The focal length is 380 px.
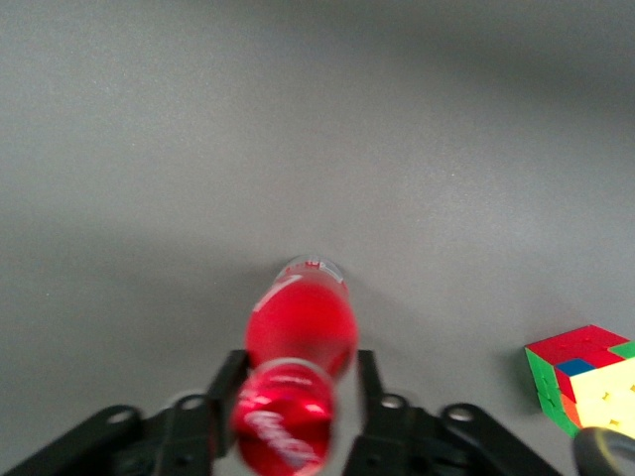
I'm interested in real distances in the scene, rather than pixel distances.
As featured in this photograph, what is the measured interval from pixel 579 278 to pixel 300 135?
24.0 cm

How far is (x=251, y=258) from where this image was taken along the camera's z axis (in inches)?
11.27

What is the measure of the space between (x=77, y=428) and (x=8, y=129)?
0.900 feet

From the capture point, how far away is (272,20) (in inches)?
10.79

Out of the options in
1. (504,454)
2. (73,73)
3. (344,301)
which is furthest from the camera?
(73,73)

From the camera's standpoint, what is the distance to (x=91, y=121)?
27.7cm

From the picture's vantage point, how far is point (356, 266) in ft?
0.944

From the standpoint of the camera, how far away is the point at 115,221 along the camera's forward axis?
0.282 metres

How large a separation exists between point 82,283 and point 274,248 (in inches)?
5.78

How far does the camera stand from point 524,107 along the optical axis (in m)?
0.282

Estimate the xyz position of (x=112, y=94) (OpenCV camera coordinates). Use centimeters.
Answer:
(-15.2, -10.5, 27.6)

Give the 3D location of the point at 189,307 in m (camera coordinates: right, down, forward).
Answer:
(-0.100, 0.052, 0.288)

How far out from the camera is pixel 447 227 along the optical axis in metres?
0.287

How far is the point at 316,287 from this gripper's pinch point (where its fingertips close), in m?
0.040

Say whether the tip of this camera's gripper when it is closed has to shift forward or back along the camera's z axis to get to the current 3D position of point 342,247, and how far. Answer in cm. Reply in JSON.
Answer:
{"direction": "forward", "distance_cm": 13.2}

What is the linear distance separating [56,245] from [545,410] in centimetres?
39.3

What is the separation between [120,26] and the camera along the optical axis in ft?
0.894

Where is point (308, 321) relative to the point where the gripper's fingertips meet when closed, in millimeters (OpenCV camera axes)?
(4, -20, 0)

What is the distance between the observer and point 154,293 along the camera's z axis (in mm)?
287

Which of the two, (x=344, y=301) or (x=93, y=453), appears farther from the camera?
(x=344, y=301)

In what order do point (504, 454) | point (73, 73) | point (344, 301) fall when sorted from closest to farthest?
1. point (504, 454)
2. point (344, 301)
3. point (73, 73)

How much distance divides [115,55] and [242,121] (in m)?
0.103

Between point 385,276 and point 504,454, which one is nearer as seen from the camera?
point 504,454

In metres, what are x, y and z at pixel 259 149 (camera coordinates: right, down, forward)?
(-0.046, -0.066, 0.280)

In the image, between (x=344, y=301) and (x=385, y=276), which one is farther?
(x=385, y=276)

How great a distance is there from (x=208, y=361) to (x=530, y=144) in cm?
29.3

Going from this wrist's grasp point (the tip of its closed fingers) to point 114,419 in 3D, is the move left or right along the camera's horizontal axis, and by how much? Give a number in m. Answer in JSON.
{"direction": "left", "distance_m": 0.047}
